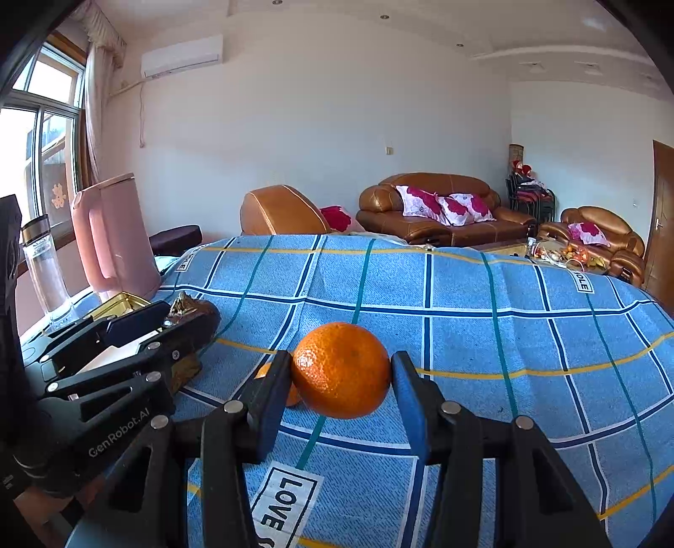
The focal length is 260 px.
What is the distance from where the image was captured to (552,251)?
1.33 meters

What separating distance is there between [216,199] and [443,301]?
237.5 centimetres

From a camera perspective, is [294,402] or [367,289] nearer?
[294,402]

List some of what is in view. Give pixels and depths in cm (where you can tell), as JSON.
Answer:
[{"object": "clear bottle", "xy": [44, 269]}, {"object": "orange mandarin", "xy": [341, 369], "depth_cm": 10.1}]

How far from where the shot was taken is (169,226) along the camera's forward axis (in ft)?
6.57

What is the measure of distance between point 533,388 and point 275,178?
248.5 cm

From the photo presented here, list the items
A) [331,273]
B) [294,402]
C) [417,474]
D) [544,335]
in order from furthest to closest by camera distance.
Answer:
[331,273] → [544,335] → [294,402] → [417,474]

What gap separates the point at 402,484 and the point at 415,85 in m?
3.40

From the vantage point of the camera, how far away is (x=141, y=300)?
10.14 inches

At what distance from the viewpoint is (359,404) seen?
0.323ft

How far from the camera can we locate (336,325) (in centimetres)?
11.7

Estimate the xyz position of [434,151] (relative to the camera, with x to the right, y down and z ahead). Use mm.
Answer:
(1145, -1685, 2687)

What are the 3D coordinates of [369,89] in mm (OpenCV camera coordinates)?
(306, -2116, 2118)

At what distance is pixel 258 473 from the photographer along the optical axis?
13.4 cm

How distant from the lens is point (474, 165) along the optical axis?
2958mm

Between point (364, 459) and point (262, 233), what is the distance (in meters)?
1.32

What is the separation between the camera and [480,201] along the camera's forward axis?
8.217 ft

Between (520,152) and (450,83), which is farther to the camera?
(520,152)
